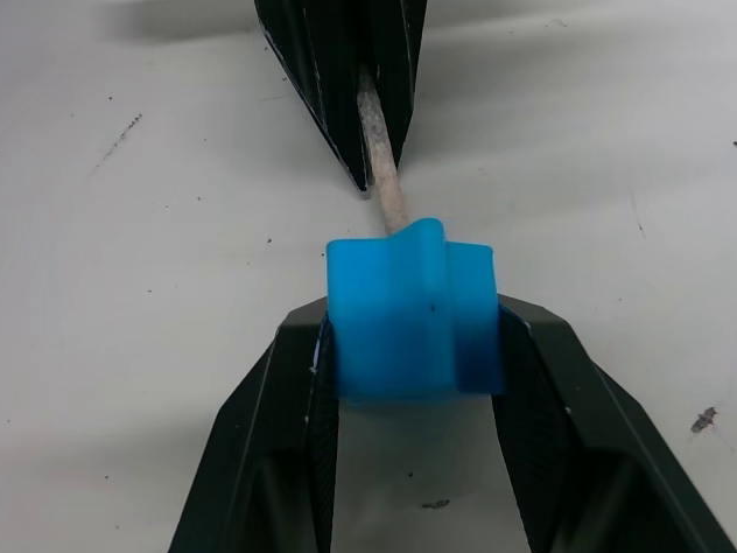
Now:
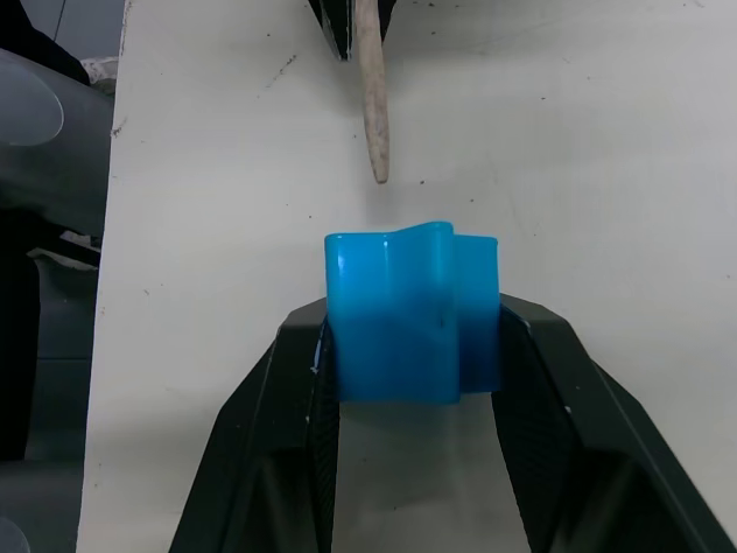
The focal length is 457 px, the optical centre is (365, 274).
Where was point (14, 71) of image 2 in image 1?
out of view
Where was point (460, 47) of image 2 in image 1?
hidden
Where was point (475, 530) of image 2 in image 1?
moved
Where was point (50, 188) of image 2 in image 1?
out of view
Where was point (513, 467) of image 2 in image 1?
on the gripper
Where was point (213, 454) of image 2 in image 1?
on the gripper
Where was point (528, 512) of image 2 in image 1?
on the gripper
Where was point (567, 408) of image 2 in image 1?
on the gripper
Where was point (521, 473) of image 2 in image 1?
on the gripper
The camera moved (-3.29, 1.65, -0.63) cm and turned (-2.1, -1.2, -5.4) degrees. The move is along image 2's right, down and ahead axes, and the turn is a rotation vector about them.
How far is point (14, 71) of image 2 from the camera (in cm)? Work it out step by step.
Same point in image 1: out of view, so can't triangulate
Depth ≈ 25.5 cm
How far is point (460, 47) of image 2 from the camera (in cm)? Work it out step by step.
Same point in image 1: hidden, so can't triangulate
Depth ≈ 12.8 cm
